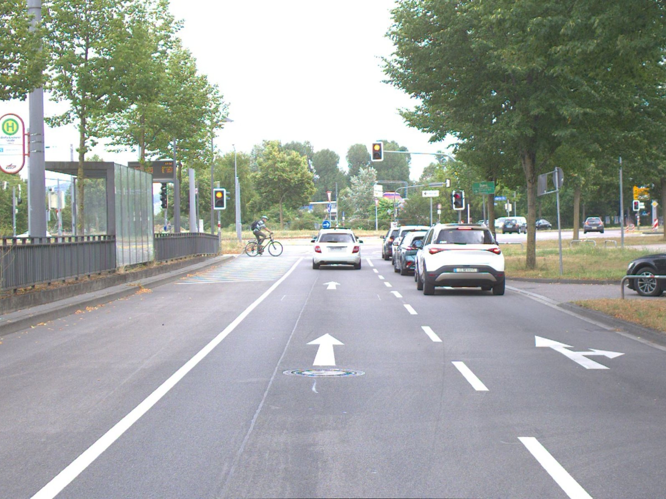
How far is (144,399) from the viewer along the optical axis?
41.7 feet

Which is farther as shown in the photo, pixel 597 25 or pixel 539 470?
pixel 597 25

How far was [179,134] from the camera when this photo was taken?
147 feet

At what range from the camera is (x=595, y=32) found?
79.0 feet

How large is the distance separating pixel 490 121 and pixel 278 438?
33.7 metres

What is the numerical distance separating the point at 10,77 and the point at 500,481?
16931 mm

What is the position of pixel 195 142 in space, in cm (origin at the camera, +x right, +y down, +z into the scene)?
(-498, -388, 5181)

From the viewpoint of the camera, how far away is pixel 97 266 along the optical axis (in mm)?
30593

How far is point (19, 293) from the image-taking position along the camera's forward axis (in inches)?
945

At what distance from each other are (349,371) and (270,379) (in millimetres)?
1053

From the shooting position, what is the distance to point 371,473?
8.92 m

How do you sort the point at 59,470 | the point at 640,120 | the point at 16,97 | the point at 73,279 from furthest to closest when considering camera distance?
the point at 640,120
the point at 73,279
the point at 16,97
the point at 59,470

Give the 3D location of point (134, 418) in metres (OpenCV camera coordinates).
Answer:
(-1.58, 1.34, 11.40)

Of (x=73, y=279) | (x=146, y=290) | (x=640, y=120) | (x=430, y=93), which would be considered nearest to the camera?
(x=73, y=279)

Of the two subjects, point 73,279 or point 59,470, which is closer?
point 59,470

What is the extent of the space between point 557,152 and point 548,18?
19876 mm

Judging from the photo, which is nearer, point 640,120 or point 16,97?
point 16,97

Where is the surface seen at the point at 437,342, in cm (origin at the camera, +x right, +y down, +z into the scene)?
(142, 126, 1937)

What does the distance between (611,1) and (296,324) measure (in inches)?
270

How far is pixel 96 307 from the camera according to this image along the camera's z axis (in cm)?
2615

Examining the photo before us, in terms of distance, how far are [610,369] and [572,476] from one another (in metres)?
7.14

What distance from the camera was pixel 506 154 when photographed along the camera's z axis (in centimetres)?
5108

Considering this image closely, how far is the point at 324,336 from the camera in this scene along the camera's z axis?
2026 cm
